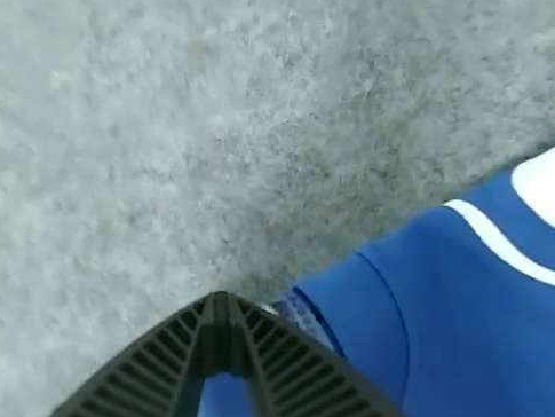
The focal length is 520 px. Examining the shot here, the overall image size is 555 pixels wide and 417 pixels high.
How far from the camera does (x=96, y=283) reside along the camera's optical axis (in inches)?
7.24

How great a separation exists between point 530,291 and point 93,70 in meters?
0.173

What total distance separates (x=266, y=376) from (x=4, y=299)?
0.437 feet

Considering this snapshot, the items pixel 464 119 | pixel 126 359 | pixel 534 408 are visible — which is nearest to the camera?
pixel 126 359

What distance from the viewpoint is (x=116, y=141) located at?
7.71 inches

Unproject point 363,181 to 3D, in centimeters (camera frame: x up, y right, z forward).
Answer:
(0.9, 2.9, 17.8)

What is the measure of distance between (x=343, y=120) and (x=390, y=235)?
0.051 metres

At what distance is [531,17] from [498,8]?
0.037 ft

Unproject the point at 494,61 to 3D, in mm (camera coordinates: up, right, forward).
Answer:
(50, 74, 180)

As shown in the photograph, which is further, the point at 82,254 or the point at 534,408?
the point at 82,254

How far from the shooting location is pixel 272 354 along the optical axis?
4.14 inches

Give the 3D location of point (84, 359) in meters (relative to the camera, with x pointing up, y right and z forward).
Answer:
(-0.053, -0.068, 0.178)

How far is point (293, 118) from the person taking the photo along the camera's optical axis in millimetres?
187

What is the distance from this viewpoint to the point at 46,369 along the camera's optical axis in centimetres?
18.0

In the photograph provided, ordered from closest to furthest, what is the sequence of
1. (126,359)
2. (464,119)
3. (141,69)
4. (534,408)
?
(126,359)
(534,408)
(464,119)
(141,69)

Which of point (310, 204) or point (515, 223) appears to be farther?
point (310, 204)

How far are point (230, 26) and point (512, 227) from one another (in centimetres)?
12.3

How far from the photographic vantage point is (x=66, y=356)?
17.9cm

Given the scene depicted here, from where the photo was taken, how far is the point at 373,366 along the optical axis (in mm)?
130

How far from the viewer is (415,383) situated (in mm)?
135

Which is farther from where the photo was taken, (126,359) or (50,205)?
(50,205)

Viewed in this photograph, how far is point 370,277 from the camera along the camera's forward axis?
139mm

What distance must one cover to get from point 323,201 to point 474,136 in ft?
0.178
